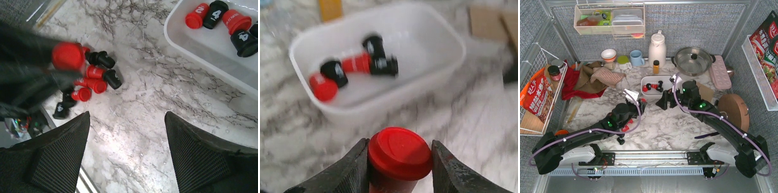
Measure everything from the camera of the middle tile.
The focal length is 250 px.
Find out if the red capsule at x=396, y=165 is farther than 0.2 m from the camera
no

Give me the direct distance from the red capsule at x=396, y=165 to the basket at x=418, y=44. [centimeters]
Around 37.5 cm, point to point.

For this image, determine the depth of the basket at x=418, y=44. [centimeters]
Roughly 46.9 cm from the viewpoint.

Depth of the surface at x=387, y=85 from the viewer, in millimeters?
That's 410 mm.

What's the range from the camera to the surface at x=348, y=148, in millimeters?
About 348 mm from the camera.

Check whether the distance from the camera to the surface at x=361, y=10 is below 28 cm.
no

